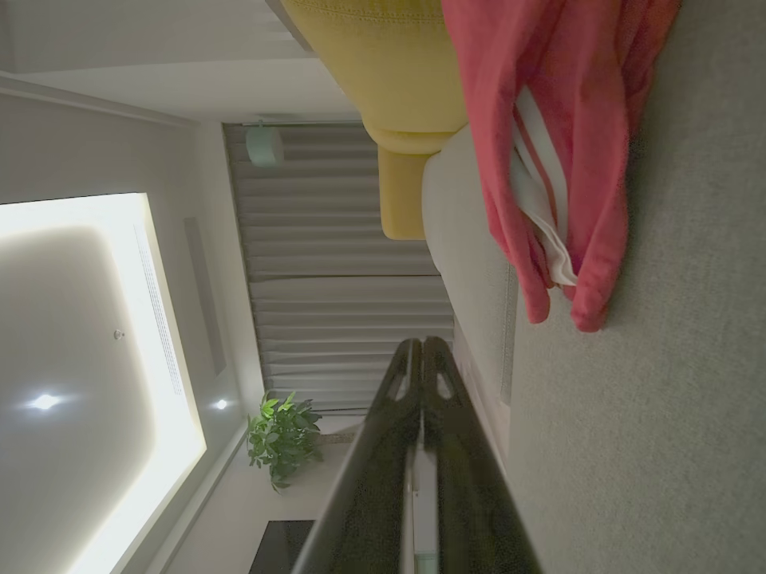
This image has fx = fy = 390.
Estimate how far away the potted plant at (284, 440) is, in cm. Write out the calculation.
Real size ≈ 76.5 cm
Opposite edges: (284, 401), (285, 486)
Size in pixels = √((285 − 284)² + (486 − 401)²) = 85 px
Distance from the camera = focal length × real size / size in pixels = 390 × 76.5 / 85 = 351.0 cm
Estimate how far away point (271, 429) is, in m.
3.587
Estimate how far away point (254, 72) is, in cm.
181.6
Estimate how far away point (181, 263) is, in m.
3.276
